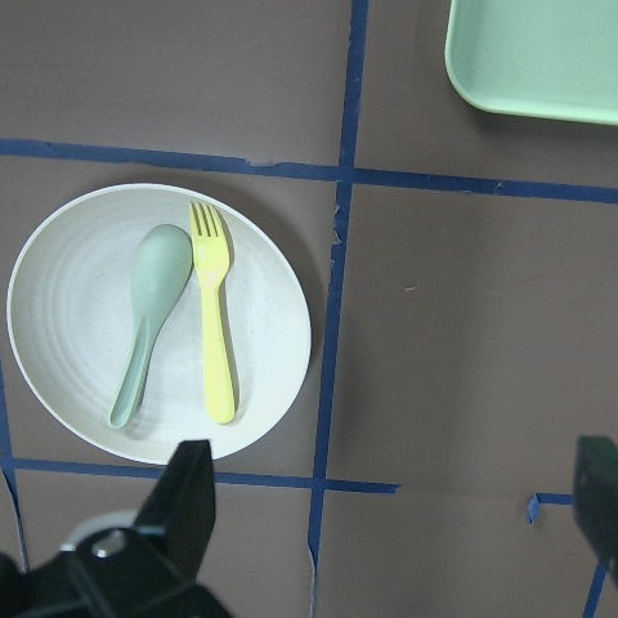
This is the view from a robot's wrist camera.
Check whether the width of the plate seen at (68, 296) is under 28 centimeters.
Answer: Yep.
